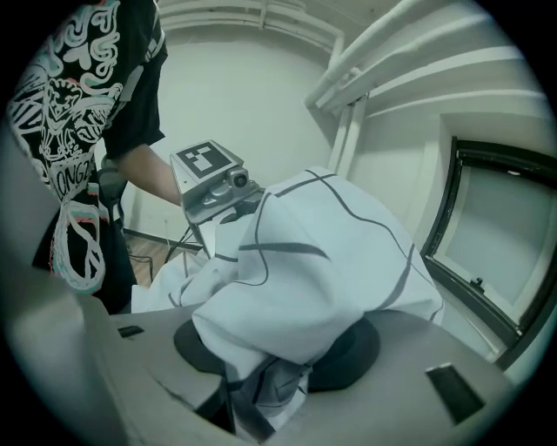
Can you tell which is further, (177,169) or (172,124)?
(172,124)

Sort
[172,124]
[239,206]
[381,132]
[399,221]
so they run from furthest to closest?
[172,124]
[381,132]
[399,221]
[239,206]

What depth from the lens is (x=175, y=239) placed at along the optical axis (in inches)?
53.16

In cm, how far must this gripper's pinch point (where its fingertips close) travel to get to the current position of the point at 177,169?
15.5

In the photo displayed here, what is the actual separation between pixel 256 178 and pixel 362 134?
3.693 ft

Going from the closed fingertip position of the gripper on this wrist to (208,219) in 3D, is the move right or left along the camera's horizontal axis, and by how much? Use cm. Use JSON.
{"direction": "left", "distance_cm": 7.2}

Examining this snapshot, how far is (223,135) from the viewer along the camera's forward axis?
109.9 cm

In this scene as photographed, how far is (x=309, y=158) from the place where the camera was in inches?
52.10

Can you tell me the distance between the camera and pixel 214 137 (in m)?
1.09

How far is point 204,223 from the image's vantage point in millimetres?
134

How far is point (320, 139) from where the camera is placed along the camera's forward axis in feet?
4.16

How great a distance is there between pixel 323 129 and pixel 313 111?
22.7cm

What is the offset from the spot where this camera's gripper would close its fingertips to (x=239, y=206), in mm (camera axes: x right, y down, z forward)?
(-44, -73, 60)

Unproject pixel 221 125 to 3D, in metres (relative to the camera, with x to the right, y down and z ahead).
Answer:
(-0.561, -0.950, 1.057)

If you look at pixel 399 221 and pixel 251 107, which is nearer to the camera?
pixel 399 221

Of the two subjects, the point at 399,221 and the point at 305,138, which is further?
the point at 305,138

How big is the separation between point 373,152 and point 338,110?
693mm

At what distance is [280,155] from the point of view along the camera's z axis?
126.7cm

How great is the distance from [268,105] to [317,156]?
0.74m

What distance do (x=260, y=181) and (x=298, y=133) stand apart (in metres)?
0.65

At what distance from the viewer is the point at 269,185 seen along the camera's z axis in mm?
1353

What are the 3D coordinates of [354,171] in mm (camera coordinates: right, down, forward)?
(689, -461, 1053)

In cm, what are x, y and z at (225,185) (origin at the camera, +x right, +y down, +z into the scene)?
(-6.4, -4.5, 15.0)

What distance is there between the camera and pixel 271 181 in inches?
52.96

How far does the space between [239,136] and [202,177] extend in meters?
1.31

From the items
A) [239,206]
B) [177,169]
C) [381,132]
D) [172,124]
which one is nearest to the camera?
[177,169]
